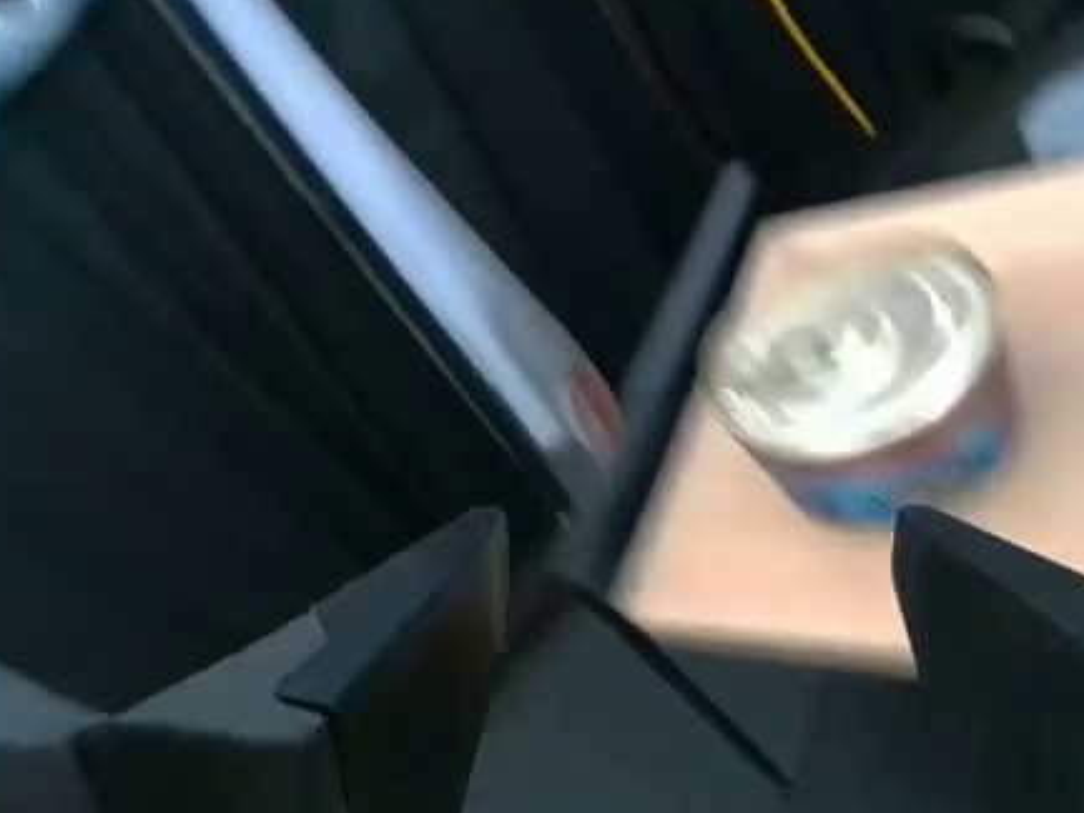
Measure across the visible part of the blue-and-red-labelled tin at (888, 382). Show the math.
Actual size ≈ 7.3 cm
Edges: (750, 451), (1000, 328)
Apparent size = sqrt((1000 - 750)^2 + (451 - 328)^2) = 279 px
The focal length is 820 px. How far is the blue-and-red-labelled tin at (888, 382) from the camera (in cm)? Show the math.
Distance = focal length * actual size / apparent size = 820 * 7.3 / 279 = 21.5 cm
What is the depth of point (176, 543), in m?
1.11
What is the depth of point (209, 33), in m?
1.02
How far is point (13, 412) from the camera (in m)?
0.97
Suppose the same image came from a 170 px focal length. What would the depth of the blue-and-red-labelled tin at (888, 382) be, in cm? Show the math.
Distance = focal length * actual size / apparent size = 170 * 7.3 / 279 = 4.4 cm
